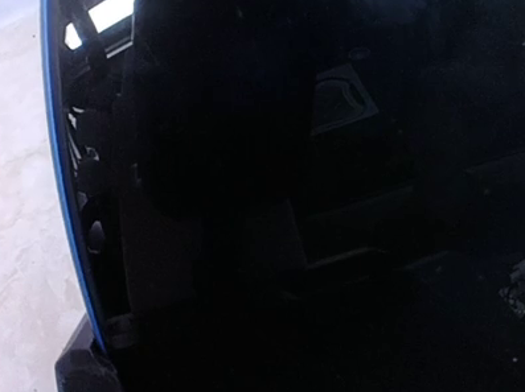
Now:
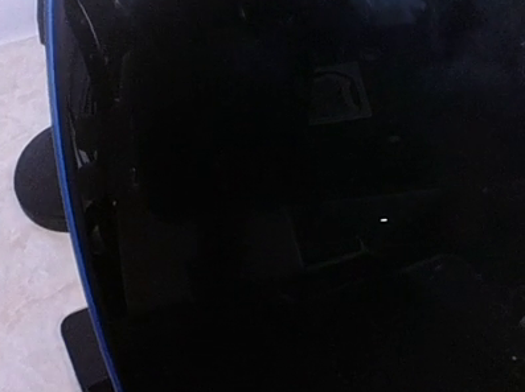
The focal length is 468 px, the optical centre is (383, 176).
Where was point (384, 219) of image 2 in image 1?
moved
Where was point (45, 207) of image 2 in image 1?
out of view
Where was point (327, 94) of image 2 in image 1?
moved
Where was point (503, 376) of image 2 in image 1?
on the gripper
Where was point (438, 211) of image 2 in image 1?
moved
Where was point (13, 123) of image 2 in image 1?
out of view
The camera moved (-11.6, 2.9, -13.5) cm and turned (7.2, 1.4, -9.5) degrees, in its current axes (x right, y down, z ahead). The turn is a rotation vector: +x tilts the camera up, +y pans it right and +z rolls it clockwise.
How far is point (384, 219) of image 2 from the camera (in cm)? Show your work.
Same point in image 1: it moved, so can't triangulate
Estimated depth ≈ 5.5 cm
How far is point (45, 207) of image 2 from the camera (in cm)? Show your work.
Same point in image 1: out of view, so can't triangulate
Estimated depth ≈ 26.9 cm
